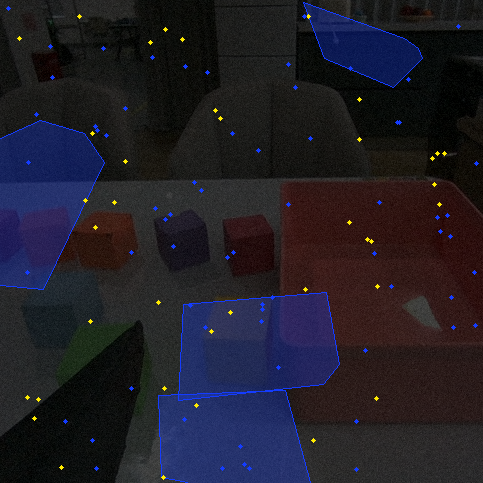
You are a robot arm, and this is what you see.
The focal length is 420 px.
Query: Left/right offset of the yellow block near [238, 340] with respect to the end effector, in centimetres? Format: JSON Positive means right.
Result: {"right_cm": -3.3}
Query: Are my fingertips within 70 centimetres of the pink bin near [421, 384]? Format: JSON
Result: {"result": true}
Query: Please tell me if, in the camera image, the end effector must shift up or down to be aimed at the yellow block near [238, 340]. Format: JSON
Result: {"result": "down"}
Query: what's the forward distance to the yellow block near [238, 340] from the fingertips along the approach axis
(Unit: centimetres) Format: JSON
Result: {"result_cm": 20.5}
